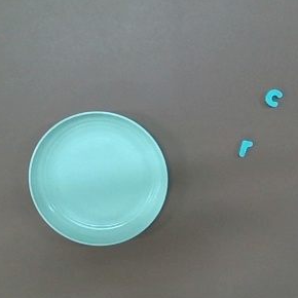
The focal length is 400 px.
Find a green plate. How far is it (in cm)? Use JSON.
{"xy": [97, 178], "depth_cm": 58.8}
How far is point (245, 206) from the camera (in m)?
0.613
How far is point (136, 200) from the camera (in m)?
0.595
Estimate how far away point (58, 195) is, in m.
0.588
